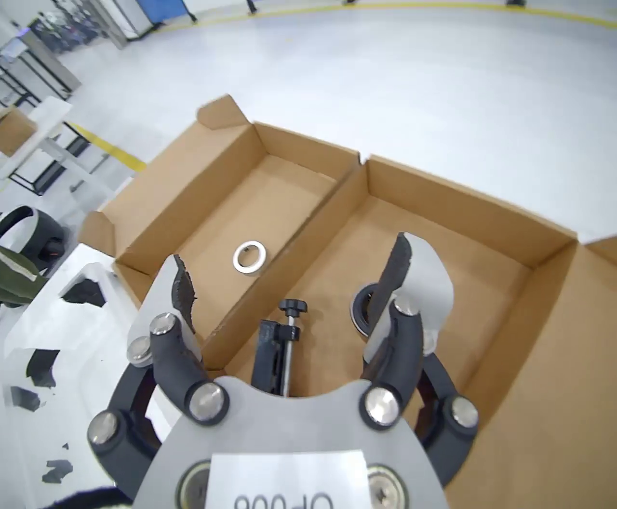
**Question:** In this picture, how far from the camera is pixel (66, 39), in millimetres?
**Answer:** Close to 4087 millimetres.

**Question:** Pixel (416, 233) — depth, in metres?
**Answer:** Roughly 0.275 metres.

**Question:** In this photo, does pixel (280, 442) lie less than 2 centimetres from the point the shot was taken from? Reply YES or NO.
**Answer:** NO

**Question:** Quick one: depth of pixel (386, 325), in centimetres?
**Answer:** Roughly 8.1 centimetres from the viewpoint.

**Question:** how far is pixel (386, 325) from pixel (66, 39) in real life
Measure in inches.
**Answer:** Looks like 298.2 inches.

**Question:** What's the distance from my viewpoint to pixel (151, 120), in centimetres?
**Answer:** That's 201.9 centimetres.

